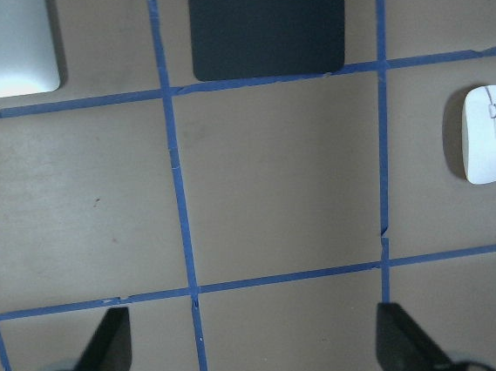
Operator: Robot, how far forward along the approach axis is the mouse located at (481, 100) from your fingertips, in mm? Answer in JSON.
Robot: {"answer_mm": 296}
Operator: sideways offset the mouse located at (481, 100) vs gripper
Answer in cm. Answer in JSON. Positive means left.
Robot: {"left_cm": -27.3}
